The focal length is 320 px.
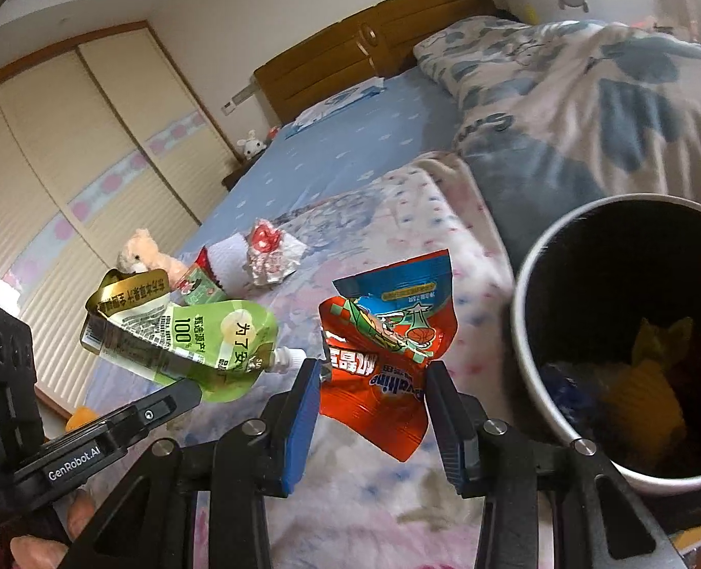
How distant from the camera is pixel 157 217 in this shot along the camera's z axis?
1.720 metres

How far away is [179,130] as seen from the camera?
6.421ft

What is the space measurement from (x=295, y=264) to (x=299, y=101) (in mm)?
2187

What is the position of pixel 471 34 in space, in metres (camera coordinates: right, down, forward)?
(0.636, -1.383, 1.236)

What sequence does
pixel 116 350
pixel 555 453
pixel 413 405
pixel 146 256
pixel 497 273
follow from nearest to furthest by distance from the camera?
pixel 555 453
pixel 413 405
pixel 116 350
pixel 497 273
pixel 146 256

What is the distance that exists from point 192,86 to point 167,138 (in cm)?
65.8

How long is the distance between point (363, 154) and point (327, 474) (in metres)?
0.825

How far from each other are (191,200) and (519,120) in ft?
7.238

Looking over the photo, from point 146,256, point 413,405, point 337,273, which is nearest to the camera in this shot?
point 413,405

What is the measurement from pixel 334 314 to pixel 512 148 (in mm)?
287

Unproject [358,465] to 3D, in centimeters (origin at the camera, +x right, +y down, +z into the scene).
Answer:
(0.3, 10.3, 15.9)

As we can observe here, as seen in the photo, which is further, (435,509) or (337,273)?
(337,273)

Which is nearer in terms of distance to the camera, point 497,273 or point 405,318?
point 405,318

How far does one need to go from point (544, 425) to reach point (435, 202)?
9.68 inches

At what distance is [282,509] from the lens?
157 millimetres

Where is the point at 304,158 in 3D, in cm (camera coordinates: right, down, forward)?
(-18.6, -49.6, 116.8)

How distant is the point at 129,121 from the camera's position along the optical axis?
153.7 cm

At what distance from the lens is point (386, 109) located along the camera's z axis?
3.772 feet

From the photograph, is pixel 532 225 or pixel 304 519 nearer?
pixel 304 519

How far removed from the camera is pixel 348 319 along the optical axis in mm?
120

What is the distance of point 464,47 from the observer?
1.158 m

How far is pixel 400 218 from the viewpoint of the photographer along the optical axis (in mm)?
324

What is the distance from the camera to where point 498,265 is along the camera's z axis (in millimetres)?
249
